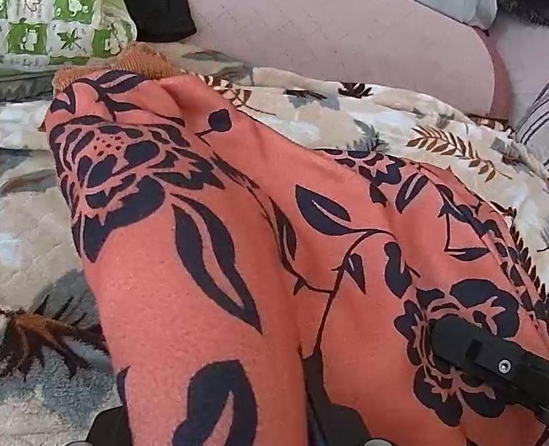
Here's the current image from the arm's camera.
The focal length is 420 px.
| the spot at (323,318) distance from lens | 13.9 centimetres. |
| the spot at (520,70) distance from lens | 79.7 centimetres. |
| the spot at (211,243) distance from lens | 9.7 centimetres. |
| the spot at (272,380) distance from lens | 8.4 centimetres. |
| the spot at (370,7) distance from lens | 63.3 centimetres. |
